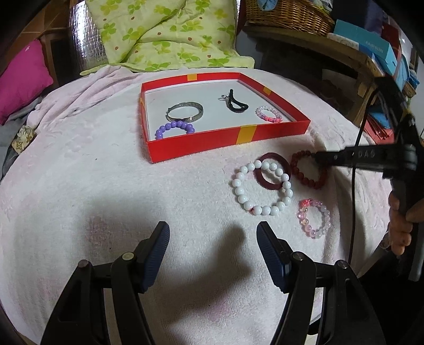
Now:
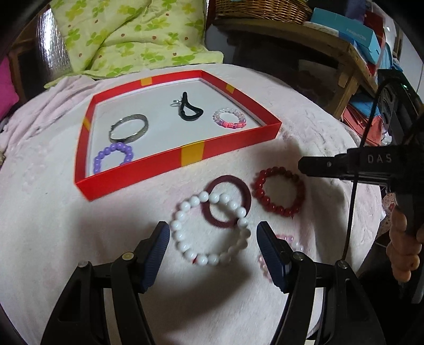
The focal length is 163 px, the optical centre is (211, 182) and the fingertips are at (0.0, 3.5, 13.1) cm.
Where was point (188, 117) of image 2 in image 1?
[236, 109]
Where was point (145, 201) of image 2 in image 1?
[208, 165]
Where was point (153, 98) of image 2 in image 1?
[199, 92]
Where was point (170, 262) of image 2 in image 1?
[230, 211]
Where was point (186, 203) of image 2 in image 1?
[245, 167]
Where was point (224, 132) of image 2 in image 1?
[267, 122]
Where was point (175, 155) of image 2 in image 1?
[234, 133]
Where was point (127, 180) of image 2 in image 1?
[192, 148]
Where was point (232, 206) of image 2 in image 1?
[279, 173]
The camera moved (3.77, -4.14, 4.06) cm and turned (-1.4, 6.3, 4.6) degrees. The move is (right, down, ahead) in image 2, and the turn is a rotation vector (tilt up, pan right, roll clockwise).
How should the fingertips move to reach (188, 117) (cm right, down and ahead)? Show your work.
In image 1: (236, 109)
Lens distortion: too large to triangulate
Depth ≈ 22.1 cm
Right of the camera ≈ -3.4 cm
Down from the camera ≈ -9.4 cm
Offset = (right, down, depth) - fingertips = (-3.4, -9.4, 22.1) - (0.0, 3.5, 13.1) = (-3.4, -12.9, 9.0) cm
Is that point where the fingertips would close? no
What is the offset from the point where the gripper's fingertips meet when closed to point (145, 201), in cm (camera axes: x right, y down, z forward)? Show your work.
In image 1: (208, 165)
Lens distortion: too large to triangulate
Depth ≈ 14.8 cm
Right of the camera ≈ -6.4 cm
Down from the camera ≈ 1.8 cm
Offset = (right, down, depth) - fingertips = (-6.4, 1.8, 14.8) - (0.0, 3.5, 13.1) = (-6.4, -1.7, 1.7) cm
Is that point where the fingertips would close? no
